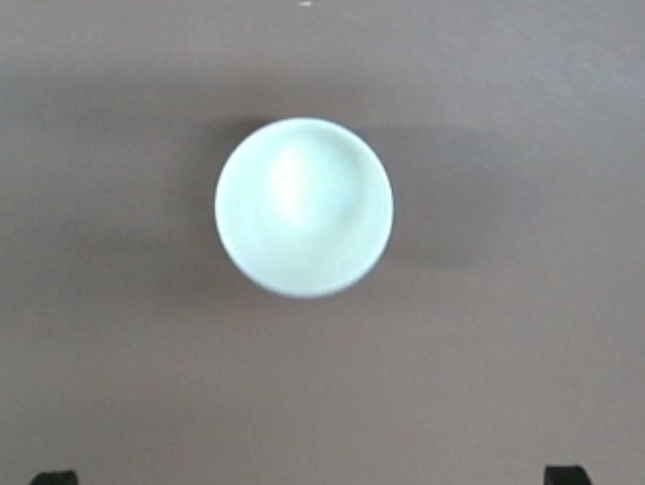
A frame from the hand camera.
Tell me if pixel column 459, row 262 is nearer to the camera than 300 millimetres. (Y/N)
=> N
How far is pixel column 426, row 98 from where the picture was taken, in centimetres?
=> ~40.2 centimetres
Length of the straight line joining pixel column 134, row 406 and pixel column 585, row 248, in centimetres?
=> ~26.1 centimetres
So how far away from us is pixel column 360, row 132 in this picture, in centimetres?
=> ~40.8 centimetres
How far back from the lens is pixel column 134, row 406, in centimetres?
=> ~44.7 centimetres
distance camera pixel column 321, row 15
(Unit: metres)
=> ~0.398 metres
